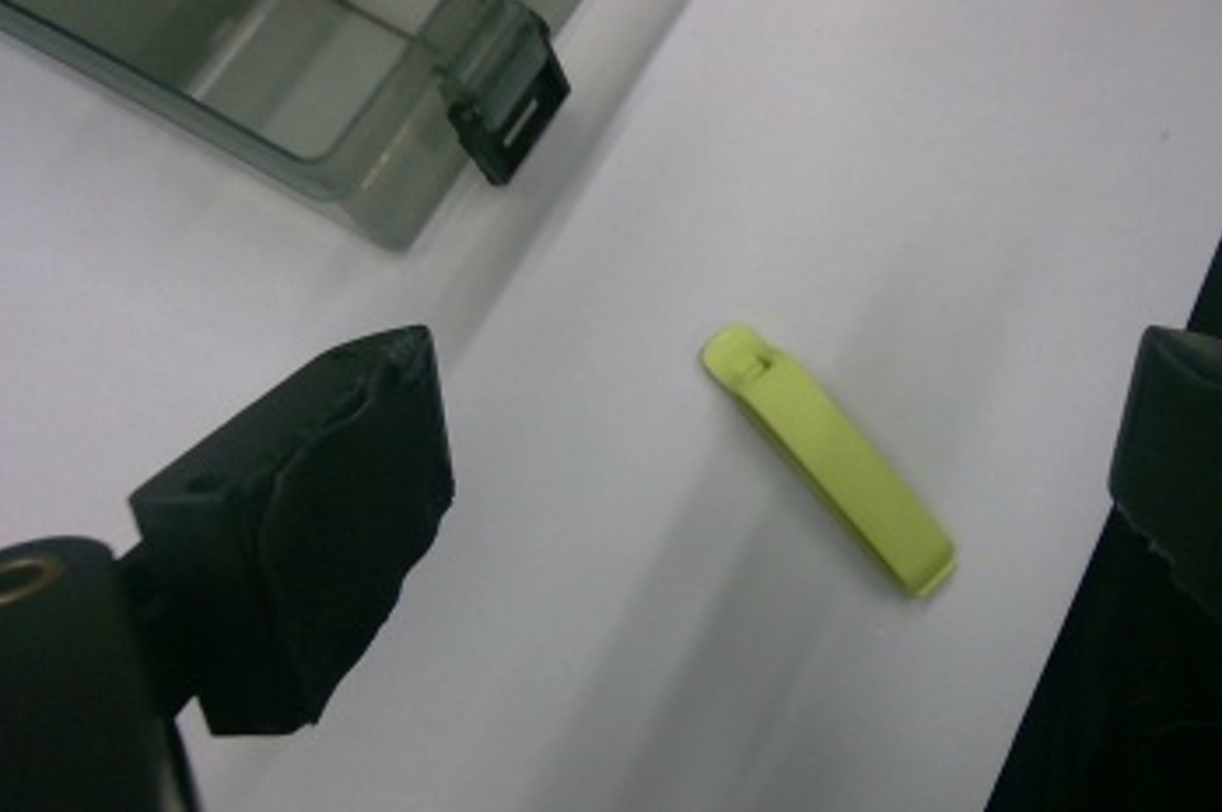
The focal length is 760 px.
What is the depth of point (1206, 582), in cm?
8.0
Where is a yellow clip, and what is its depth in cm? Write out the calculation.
Pixel: (796, 418)
Edges: (723, 332), (944, 580)
Size in pixels = √((944 − 723)² + (580 − 332)²) = 332 px
Real size ≈ 6.8 cm
Depth = focal length × real size / size in pixels = 760 × 6.8 / 332 = 15.6 cm
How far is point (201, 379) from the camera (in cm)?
15.6
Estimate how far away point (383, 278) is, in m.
0.163
